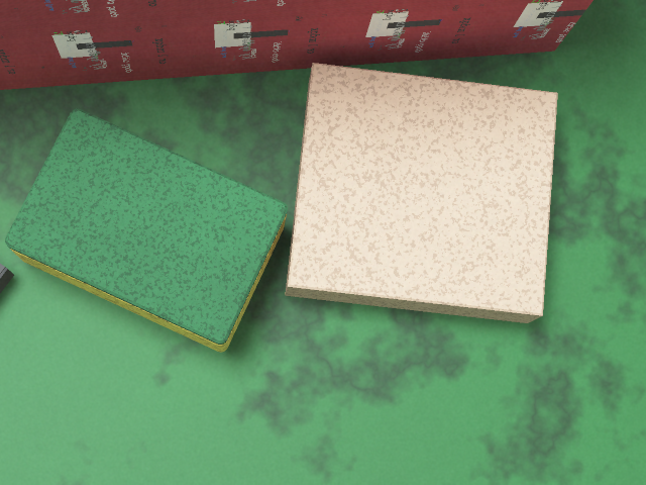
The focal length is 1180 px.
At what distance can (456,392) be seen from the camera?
18.77 inches

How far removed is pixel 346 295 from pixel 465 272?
0.05 m

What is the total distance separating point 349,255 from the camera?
0.46 metres

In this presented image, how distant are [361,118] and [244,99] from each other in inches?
2.17

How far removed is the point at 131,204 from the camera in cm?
44.5

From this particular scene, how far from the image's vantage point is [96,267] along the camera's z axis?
0.44 m

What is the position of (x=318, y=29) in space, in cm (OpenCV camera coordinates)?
(-0.2, -8.2, 45.4)

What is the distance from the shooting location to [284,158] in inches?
19.28

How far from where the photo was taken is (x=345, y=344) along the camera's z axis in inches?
18.78

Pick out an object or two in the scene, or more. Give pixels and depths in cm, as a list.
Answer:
- box (423, 194): 46.5 cm
- sponge (147, 229): 44.4 cm

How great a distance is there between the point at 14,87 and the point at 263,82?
103mm

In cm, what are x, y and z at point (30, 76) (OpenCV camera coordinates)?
(-11.8, -6.7, 47.3)

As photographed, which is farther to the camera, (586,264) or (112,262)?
(586,264)

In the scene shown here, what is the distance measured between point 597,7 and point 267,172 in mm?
161

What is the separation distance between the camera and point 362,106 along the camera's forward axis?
47.0cm

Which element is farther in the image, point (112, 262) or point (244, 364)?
point (244, 364)

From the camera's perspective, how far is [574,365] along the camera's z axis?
48.2cm
